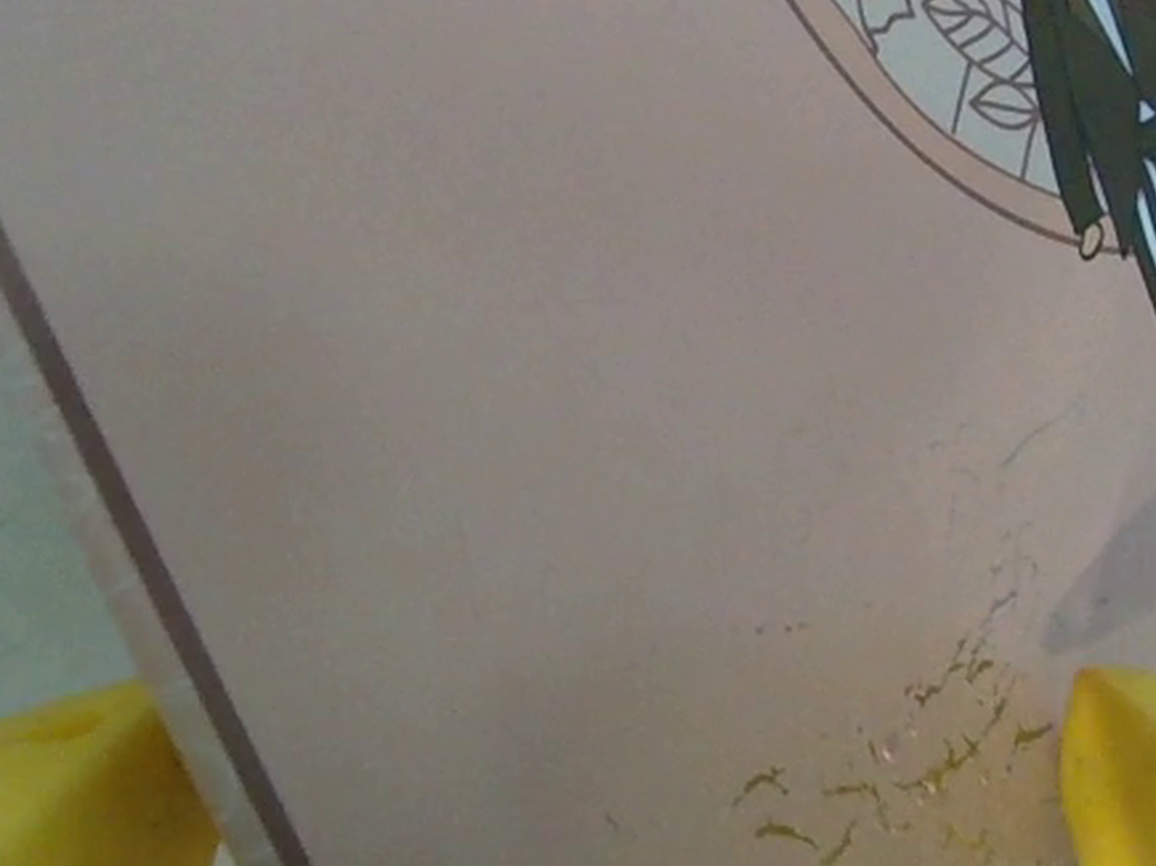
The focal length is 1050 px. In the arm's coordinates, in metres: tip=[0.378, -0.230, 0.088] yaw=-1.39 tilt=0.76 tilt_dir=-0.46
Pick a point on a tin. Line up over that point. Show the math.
Tin: at (546, 359)
Going straight down, the gripper lands at: (642, 732)
Gap right in the image ≈ -0.016 m
Gap up in the image ≈ 0.031 m
Image right, in the arm's axes = (cos(yaw), sin(yaw)) = (cos(-1.39), sin(-1.39)) = (0.180, -0.984)
Image up, in the arm's axes = (-sin(yaw), cos(yaw)) = (0.984, 0.180)
Move = gap right · image right + gap up · image up = -0.016 · (0.180, -0.984) + 0.031 · (0.984, 0.180) = (0.028, 0.021) m
New position = tip + move = (0.378, -0.230) + (0.028, 0.021) = (0.406, -0.209) m
Distance to move = √(0.028² + 0.021²) = 0.035 m
Lined up before moving (within 0.02 m)? 0.035 ≥ 0.02, so no
